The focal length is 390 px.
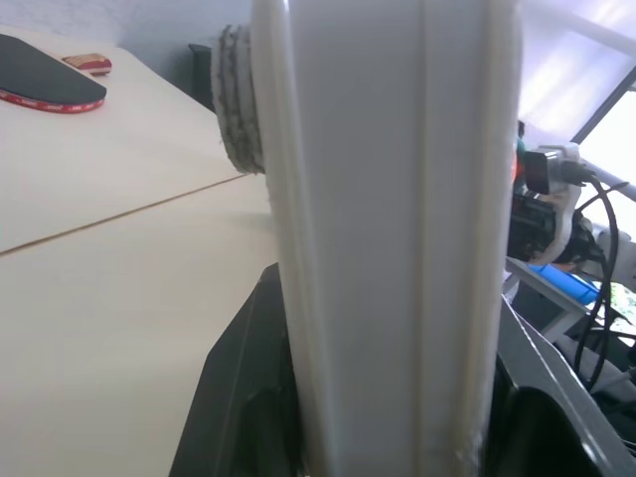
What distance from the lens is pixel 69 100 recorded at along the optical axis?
1.437 ft

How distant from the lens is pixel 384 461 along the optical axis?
0.207 ft

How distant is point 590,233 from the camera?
1.139 ft

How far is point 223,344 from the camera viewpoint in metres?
0.07

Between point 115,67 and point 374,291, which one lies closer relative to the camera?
point 374,291

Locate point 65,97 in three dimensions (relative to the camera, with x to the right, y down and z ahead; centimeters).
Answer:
(-28.6, -16.2, 43.9)

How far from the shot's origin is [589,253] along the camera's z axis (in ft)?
1.15

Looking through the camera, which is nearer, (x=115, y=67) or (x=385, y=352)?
(x=385, y=352)

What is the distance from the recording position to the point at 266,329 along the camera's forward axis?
6.7 cm

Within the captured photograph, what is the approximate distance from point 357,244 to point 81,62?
0.65m

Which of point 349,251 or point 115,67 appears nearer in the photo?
point 349,251

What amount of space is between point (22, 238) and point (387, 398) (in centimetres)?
29.7

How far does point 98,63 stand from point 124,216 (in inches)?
14.54

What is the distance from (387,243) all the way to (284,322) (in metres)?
0.02

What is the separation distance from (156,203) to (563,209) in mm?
361

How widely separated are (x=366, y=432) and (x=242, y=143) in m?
0.05

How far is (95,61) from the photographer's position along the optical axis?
0.57 metres

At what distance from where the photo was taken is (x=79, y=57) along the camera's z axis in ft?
1.84

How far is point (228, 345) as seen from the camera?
0.216ft

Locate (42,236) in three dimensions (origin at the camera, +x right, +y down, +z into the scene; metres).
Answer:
(-0.196, -0.003, 0.276)

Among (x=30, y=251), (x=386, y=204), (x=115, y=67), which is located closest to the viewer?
(x=386, y=204)

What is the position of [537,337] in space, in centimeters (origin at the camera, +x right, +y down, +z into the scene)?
(3.9, 1.7, 7.0)

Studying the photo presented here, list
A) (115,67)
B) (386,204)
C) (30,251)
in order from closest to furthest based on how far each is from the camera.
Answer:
1. (386,204)
2. (30,251)
3. (115,67)
